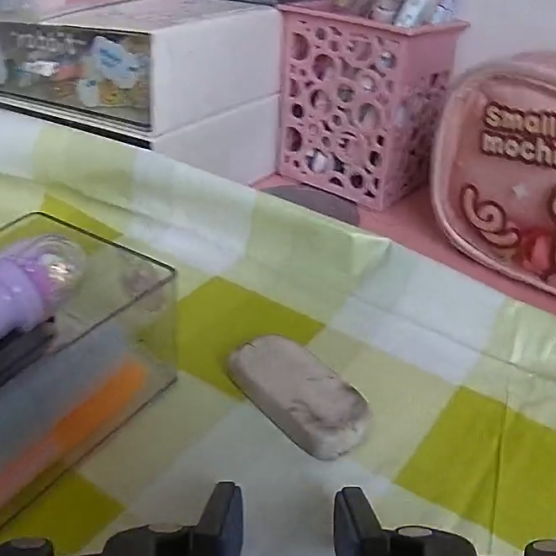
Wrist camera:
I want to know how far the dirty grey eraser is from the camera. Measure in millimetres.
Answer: 195
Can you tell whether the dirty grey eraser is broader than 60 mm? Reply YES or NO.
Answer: NO.
